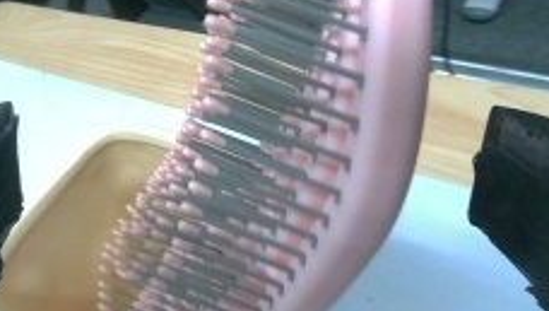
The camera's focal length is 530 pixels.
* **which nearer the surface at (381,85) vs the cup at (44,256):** the surface at (381,85)
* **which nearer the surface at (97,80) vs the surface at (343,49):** the surface at (343,49)
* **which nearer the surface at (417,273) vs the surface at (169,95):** the surface at (417,273)
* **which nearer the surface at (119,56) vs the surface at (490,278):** the surface at (490,278)
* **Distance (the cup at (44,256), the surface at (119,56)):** 28.5 cm
